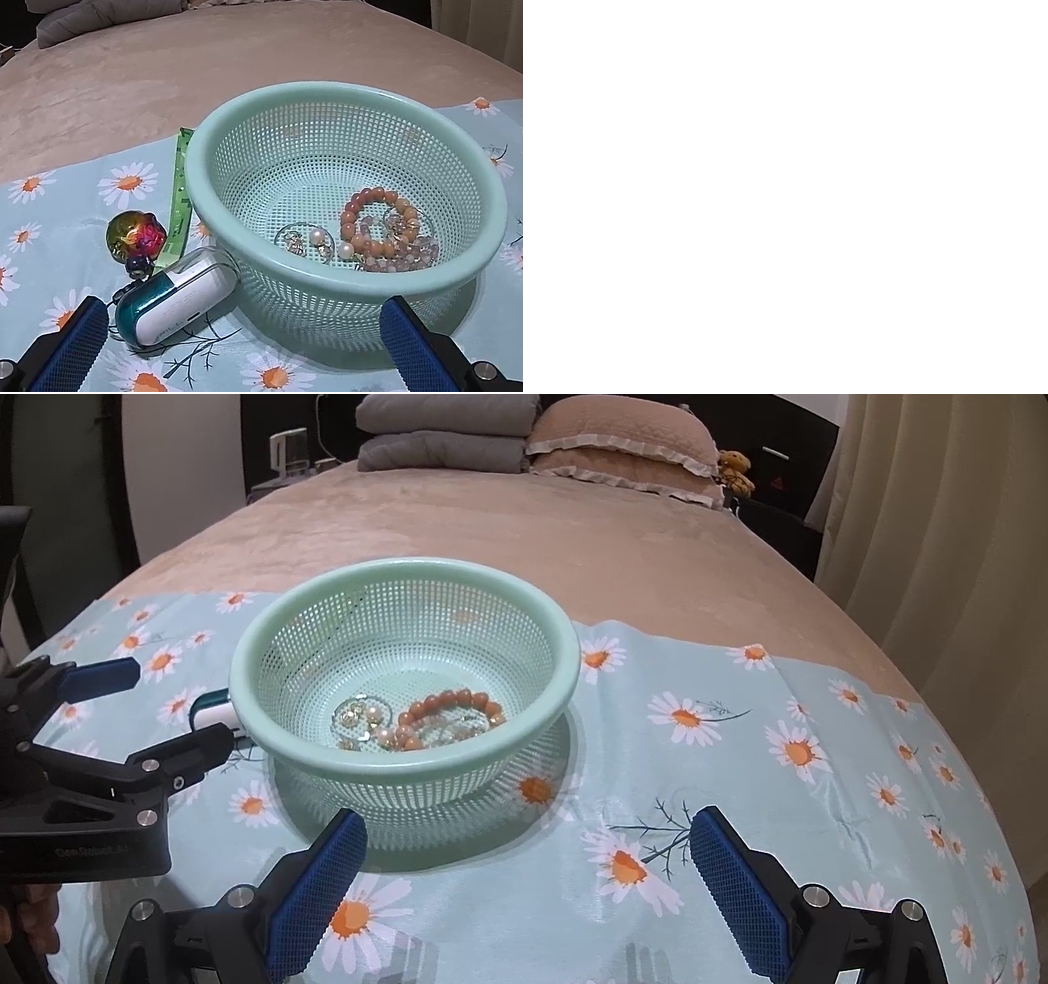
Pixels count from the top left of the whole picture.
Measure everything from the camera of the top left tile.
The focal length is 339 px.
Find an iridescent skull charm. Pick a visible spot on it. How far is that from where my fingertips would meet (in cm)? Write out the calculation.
Where the fingertips would meet: pixel (241, 293), depth ≈ 13.1 cm
Iridescent skull charm: pixel (136, 237), depth ≈ 23.3 cm
Forward = object depth − fingertip depth = 23.3 − 13.1 = 10.2 cm
Right of the fingertips ≈ -7.5 cm
Down from the fingertips ≈ -1.1 cm
Distance = √(forward² + right² + down²) = √(10.2² + (-7.5)² + (-1.1)²) = 12.7 cm
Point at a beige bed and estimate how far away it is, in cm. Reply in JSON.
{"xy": [189, 67], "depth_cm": 54.5}
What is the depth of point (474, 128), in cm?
34.5
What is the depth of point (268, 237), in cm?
24.8
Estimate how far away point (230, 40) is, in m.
0.672
